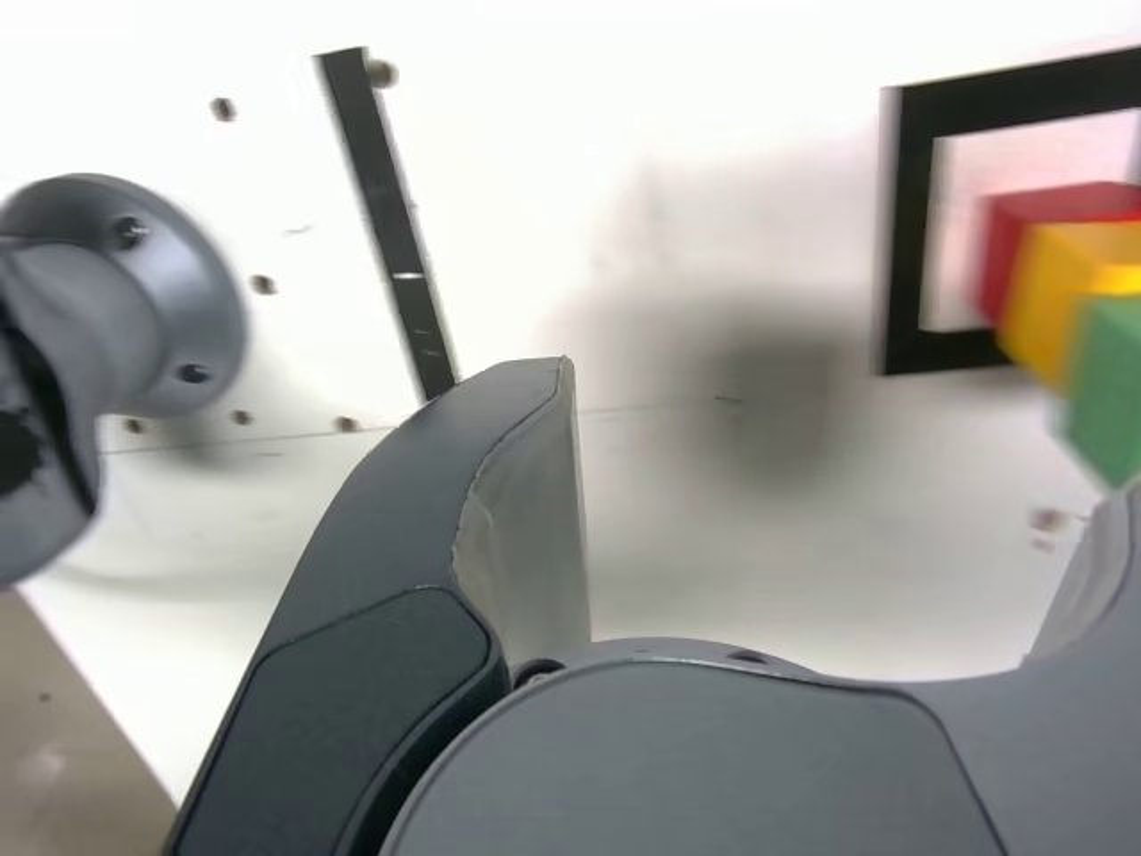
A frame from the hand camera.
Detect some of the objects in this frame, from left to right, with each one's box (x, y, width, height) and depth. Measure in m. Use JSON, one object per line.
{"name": "red block", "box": [975, 182, 166, 144], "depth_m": 0.223}
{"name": "yellow block", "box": [998, 223, 143, 171], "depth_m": 0.197}
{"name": "green block", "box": [1066, 298, 75, 189], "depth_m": 0.179}

